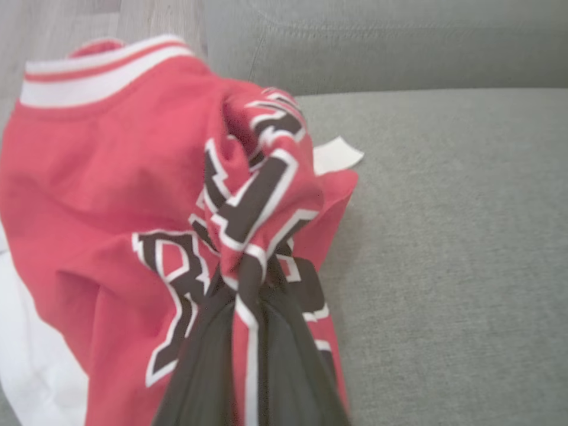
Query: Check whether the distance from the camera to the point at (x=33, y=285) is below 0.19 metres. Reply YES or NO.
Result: YES
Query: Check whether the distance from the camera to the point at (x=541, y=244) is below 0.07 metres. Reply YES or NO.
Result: NO
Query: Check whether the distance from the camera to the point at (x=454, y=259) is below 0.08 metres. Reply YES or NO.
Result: NO
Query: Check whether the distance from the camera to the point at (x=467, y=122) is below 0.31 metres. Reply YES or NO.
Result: YES
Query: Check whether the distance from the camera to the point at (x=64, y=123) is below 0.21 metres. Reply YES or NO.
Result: YES
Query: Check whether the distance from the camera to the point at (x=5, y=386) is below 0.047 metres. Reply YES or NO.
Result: NO
